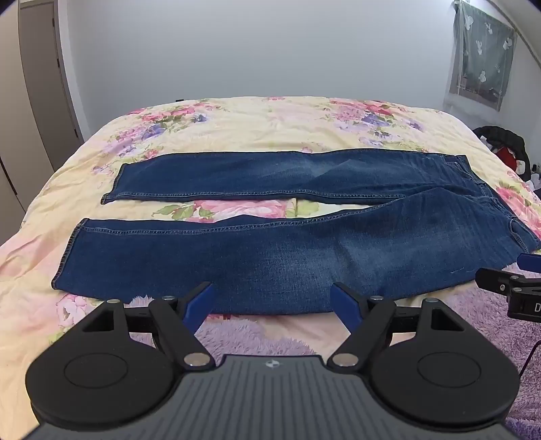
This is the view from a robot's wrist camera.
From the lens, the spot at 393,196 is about four hundred eighty millimetres away.
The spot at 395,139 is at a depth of six hundred eighty-one millimetres.
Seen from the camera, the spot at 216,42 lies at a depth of one thousand six hundred seventy-two millimetres.
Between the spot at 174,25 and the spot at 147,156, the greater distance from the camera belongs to the spot at 174,25.
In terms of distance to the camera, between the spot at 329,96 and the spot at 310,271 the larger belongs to the spot at 329,96.
